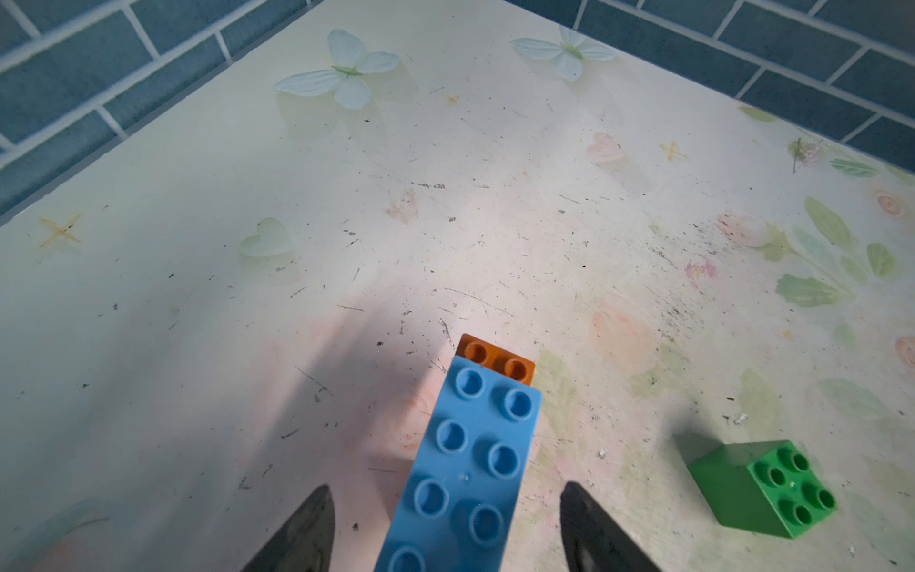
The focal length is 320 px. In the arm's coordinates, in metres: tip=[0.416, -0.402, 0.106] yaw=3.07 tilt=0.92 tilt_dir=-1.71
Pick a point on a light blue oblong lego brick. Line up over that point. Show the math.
Light blue oblong lego brick: pixel (470, 470)
Spot straight below the gripper: (447, 488)
Offset right in the image ~ 0.006 m
Offset up in the image ~ 0.004 m
Image right, in the arm's axes = (cos(yaw), sin(yaw)) = (cos(3.07), sin(3.07)) = (-0.997, 0.072)
Image up, in the arm's axes = (-sin(yaw), cos(yaw)) = (-0.072, -0.997)
Move = offset right * image right + offset up * image up = 0.006 * (-0.997, 0.072) + 0.004 * (-0.072, -0.997) = (-0.006, -0.004) m
New position = tip + move = (0.416, -0.402) + (-0.006, -0.004) = (0.410, -0.406) m
Length of the move = sqrt((-0.006)**2 + (-0.004)**2) = 0.007 m
Lined up to begin with (within 0.02 m)? 0.007 < 0.02, so yes
